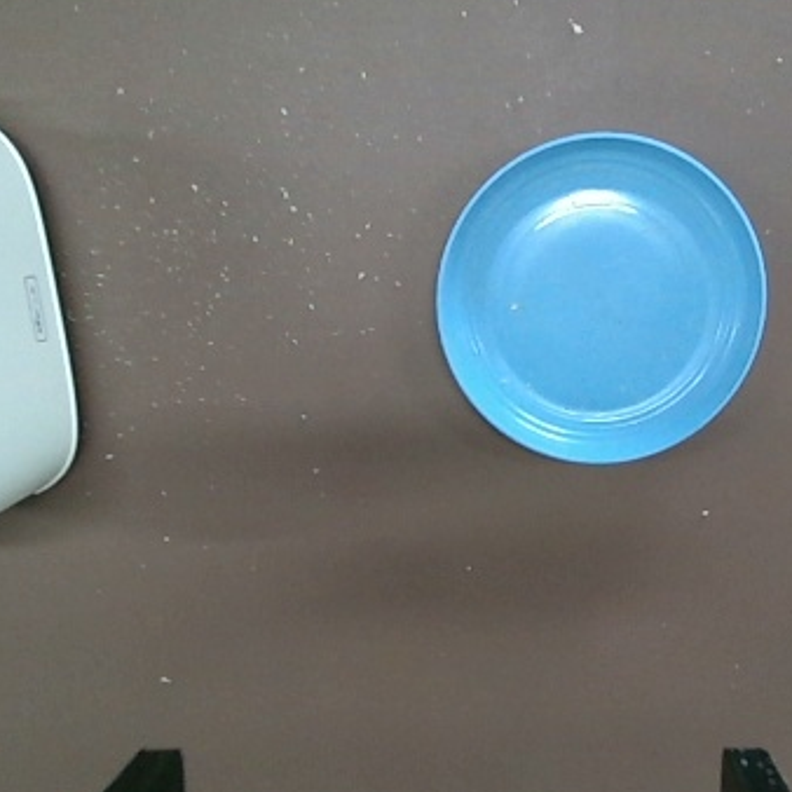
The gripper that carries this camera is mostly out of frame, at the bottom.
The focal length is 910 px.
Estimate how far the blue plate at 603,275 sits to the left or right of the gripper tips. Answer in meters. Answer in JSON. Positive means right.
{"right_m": 0.064}
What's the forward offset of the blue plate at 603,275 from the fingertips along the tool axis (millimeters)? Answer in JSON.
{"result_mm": 408}
